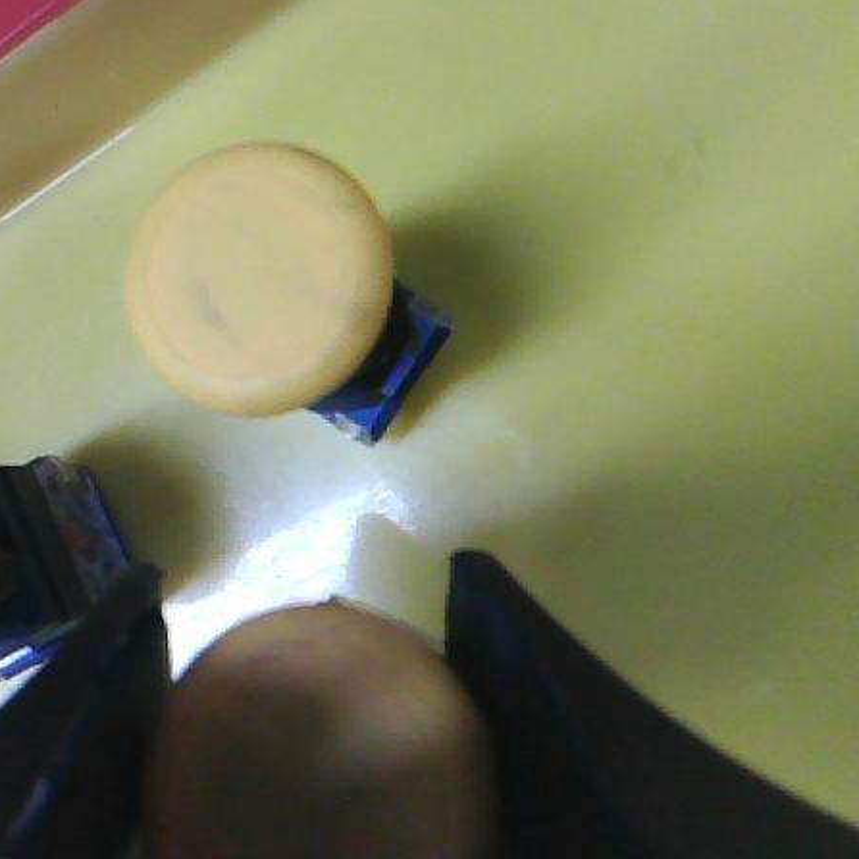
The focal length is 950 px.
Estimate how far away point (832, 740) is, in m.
0.173
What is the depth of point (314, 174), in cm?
12.9
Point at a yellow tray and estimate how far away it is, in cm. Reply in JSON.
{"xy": [636, 155], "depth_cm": 19.3}
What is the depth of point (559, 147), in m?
0.197
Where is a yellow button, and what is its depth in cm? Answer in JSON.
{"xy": [262, 260], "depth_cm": 12.8}
